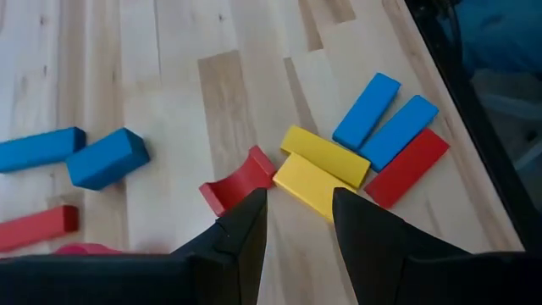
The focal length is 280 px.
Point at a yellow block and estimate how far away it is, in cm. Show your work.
Position in the image: (326, 155)
Edges: (285, 134), (364, 175)
Size in the image = sqrt((364 - 285)^2 + (175 - 134)^2) = 89 px
True size: about 7.5 cm
Depth = focal length * true size / size in the image = 280 * 7.5 / 89 = 23.6 cm
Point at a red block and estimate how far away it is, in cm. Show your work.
Position in the image: (422, 152)
Edges: (395, 156), (418, 179)
Size in the image = sqrt((418 - 395)^2 + (179 - 156)^2) = 33 px
True size: about 2.5 cm
Depth = focal length * true size / size in the image = 280 * 2.5 / 33 = 21.2 cm
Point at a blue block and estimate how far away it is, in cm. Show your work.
Position in the image: (362, 118)
Edges: (342, 145), (390, 78)
Size in the image = sqrt((390 - 342)^2 + (145 - 78)^2) = 82 px
True size: about 7.6 cm
Depth = focal length * true size / size in the image = 280 * 7.6 / 82 = 26.0 cm
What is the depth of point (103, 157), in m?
0.24
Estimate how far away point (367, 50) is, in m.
0.28
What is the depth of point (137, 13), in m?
0.33
